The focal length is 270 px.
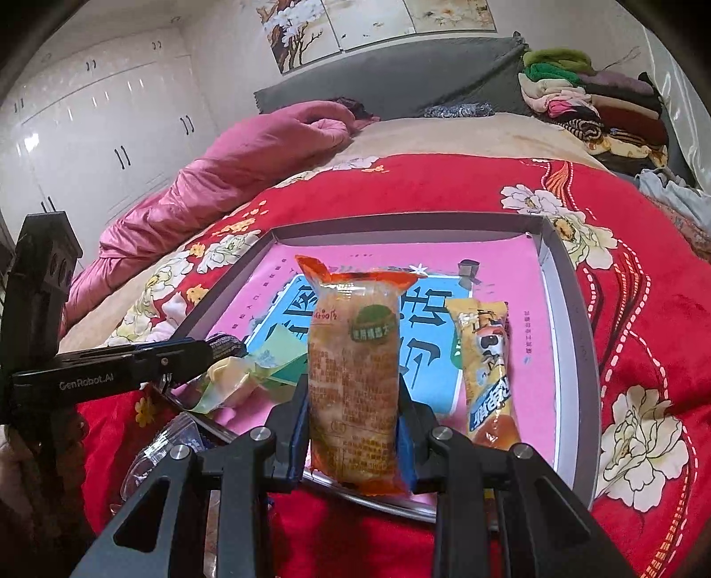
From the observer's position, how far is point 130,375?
0.103 metres

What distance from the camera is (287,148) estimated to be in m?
0.686

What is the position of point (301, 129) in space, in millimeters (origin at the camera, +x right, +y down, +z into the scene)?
(-156, -547, 681)

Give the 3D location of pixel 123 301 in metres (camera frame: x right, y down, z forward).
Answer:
(-0.542, -0.023, 0.477)

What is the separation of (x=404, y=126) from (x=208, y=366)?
135.1 cm

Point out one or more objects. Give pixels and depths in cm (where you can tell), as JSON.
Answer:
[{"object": "bedspread", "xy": [645, 289]}, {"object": "yellow snack stick", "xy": [486, 356], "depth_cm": 11.8}, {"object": "clear-wrapped packet", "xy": [164, 449]}, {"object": "pink quilt", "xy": [213, 174], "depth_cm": 61.3}, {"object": "orange-wrapped pastry pack", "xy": [353, 356], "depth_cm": 9.1}]

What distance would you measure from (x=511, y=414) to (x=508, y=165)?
0.459 meters

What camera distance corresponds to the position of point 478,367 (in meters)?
0.123

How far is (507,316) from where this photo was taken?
5.82 inches

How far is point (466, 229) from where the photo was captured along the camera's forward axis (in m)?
0.225

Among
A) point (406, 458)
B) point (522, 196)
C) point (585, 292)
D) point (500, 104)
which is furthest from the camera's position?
point (500, 104)

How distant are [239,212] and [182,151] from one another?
234.5 centimetres

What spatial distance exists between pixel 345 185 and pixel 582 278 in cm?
40.4

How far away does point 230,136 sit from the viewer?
625mm

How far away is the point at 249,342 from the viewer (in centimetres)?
21.9

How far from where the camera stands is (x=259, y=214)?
1.541ft

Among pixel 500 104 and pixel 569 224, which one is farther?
pixel 500 104

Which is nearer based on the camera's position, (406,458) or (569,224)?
(406,458)
